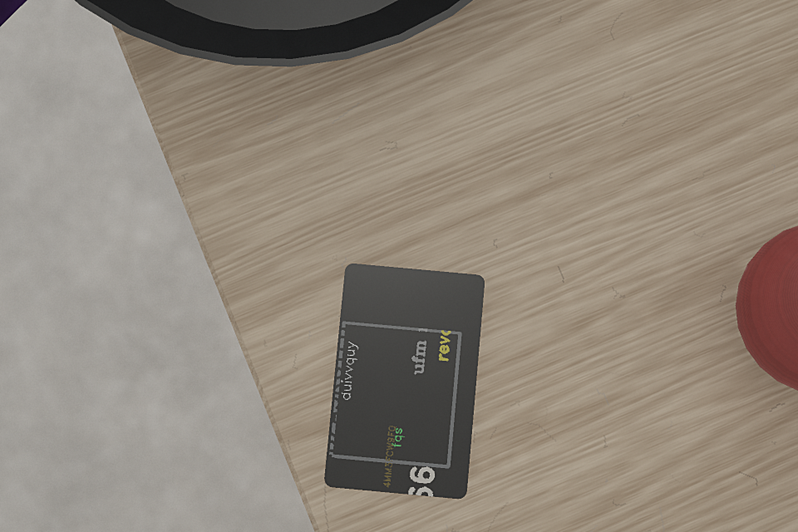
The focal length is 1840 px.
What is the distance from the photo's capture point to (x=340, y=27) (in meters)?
0.71

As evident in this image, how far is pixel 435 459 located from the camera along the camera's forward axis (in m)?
0.69

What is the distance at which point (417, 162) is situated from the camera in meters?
0.71

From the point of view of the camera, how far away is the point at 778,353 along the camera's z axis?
656 mm

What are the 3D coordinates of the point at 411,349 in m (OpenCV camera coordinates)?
(0.005, 0.032, 0.700)

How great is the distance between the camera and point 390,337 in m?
0.70

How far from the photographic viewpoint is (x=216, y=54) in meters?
0.68

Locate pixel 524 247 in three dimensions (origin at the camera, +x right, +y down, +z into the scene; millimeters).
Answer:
(48, -7, 708)

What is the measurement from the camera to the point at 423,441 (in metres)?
0.69

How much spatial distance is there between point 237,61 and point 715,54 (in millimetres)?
190

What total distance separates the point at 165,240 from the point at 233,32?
90.5 centimetres

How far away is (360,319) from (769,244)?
156mm

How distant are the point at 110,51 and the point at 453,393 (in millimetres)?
1002

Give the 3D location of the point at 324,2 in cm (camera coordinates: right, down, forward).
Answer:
(-2.9, -10.3, 72.1)

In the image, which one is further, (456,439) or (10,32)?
(10,32)

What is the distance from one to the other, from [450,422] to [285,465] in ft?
2.90

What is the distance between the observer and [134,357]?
5.188 feet

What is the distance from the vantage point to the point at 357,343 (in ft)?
2.30

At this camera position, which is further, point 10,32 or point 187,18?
point 10,32

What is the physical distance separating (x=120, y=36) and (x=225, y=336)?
2.871ft

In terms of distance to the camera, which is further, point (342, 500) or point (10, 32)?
point (10, 32)
